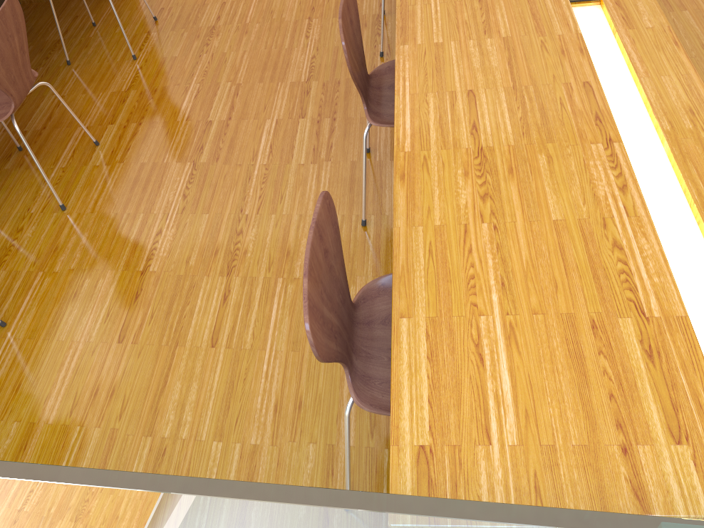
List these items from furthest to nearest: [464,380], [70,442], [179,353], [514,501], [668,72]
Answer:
1. [179,353]
2. [70,442]
3. [668,72]
4. [464,380]
5. [514,501]

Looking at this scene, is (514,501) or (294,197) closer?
(514,501)

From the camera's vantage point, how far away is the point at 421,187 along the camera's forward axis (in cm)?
142

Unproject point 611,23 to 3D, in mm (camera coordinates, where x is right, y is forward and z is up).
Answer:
(738, 1802, 684)

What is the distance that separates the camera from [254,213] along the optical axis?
233 cm

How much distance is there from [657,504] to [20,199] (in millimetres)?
2500

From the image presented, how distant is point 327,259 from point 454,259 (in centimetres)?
26

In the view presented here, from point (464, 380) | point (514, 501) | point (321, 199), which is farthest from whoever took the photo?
point (321, 199)

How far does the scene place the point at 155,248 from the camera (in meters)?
2.27

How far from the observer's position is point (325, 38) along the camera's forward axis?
10.3 feet

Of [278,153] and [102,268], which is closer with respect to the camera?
[102,268]

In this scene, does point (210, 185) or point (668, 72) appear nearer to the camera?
point (668, 72)

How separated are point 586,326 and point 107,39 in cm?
317

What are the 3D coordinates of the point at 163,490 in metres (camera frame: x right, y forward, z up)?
(-0.25, 0.83, -0.30)

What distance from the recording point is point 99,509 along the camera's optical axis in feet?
3.01

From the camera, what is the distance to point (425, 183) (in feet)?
4.67

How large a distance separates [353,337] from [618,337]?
0.55 meters

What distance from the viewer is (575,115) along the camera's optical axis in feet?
5.00

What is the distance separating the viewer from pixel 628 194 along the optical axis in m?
1.33

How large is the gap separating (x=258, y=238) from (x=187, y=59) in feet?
4.59

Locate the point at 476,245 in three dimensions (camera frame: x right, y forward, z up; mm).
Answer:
(252, 1281, 38)

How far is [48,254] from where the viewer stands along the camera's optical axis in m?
2.31

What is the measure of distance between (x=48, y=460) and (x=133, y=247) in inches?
31.9
